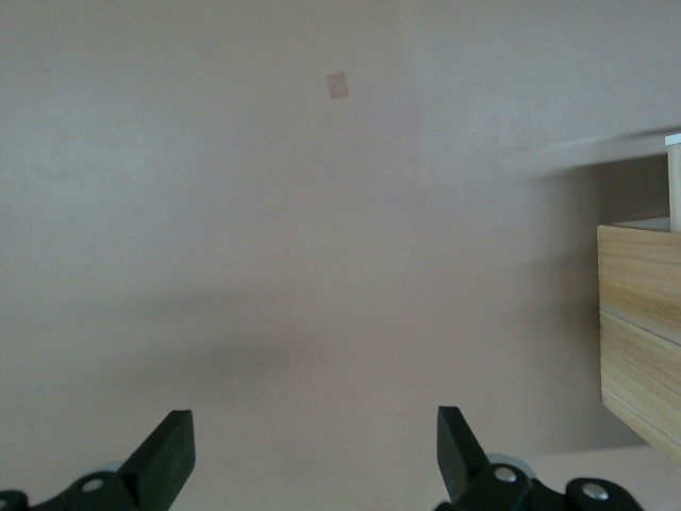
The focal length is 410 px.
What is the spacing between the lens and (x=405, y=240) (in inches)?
21.65

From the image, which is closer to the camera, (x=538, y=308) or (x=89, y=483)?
(x=89, y=483)

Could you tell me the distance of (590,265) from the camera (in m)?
0.551

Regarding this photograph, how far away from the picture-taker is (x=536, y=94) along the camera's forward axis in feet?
1.703

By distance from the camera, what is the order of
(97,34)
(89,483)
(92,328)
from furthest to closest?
1. (92,328)
2. (97,34)
3. (89,483)

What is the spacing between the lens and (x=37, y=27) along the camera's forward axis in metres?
0.516

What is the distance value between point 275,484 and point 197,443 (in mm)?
130

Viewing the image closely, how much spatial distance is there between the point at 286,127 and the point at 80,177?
28.4 cm

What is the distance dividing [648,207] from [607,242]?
79mm

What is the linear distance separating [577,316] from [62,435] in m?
0.759

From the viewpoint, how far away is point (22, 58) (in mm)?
522

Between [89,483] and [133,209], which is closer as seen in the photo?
[89,483]

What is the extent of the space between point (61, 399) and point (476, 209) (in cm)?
64.6

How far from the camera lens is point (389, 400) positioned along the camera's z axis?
0.585 meters

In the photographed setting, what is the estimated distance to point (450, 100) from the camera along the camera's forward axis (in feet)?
1.713

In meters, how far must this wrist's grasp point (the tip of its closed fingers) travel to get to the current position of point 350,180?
0.410

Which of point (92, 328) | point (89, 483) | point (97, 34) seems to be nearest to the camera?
point (89, 483)

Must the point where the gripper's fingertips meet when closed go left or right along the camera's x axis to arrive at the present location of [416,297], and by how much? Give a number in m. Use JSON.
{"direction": "right", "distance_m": 0.109}

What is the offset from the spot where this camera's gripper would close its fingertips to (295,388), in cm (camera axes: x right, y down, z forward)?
(-5.8, 11.9, 42.0)

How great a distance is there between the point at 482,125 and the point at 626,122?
0.184m

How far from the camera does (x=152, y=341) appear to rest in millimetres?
578

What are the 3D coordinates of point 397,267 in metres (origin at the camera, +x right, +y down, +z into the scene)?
(0.072, 0.010, 0.556)

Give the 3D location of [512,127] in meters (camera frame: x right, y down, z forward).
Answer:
(0.216, -0.170, 0.526)

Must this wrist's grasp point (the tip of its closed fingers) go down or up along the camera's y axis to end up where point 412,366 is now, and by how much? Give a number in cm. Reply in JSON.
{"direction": "down", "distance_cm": 8.7}

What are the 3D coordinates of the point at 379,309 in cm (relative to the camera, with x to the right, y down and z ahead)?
(4.9, 6.7, 56.5)

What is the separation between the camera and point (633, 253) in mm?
477
